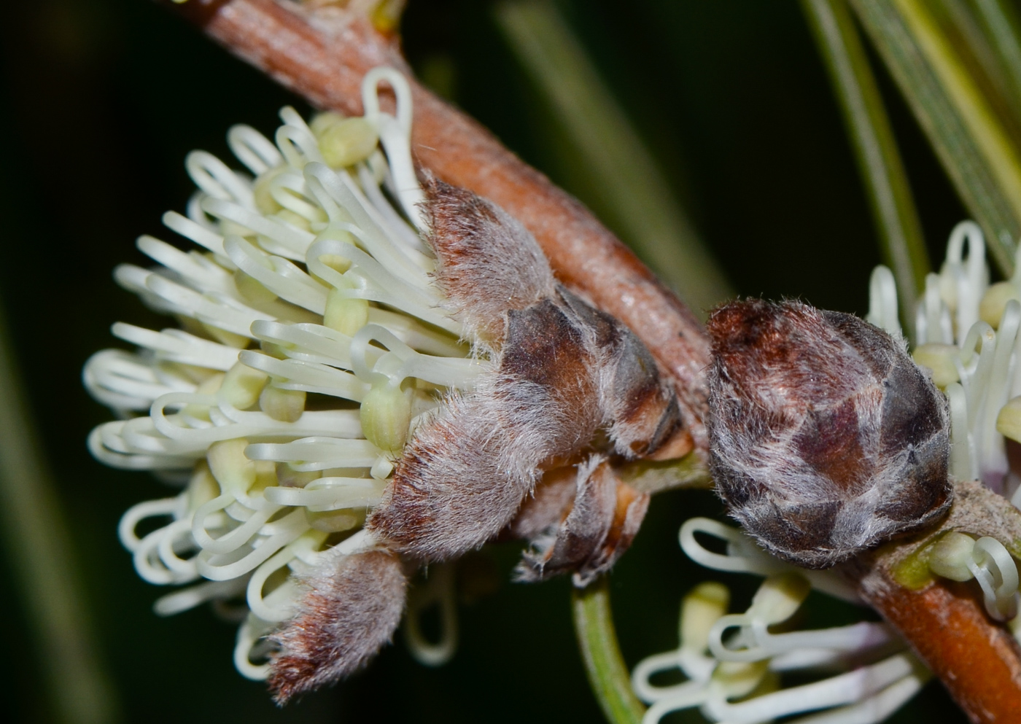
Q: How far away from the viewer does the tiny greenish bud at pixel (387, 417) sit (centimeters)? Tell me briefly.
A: Around 3.9 cm.
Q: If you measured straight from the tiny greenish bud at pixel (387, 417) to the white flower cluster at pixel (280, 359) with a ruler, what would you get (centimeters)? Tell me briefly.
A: It's about 0.4 cm.
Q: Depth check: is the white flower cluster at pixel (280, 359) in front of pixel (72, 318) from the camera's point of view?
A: Yep.
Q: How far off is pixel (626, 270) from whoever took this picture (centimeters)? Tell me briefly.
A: Roughly 4.4 cm.
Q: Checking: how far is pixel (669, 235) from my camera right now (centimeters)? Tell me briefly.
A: Looks like 5.6 cm.
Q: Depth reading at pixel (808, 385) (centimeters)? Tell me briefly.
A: I'd say 3.7 cm.
